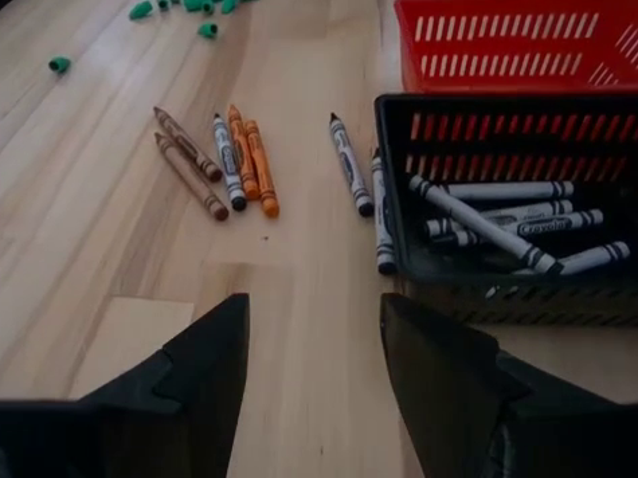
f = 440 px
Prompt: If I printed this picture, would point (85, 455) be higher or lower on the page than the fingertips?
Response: Lower

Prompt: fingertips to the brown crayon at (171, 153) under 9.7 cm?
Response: No

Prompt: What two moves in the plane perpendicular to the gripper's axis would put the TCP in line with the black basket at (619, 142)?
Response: 16.2 cm right / 2.7 cm up

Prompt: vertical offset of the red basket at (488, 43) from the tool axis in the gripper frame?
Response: 8.1 cm up

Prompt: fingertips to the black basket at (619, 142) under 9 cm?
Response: No

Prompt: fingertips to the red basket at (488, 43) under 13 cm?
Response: No

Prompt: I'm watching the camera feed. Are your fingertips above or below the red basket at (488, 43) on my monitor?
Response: Below

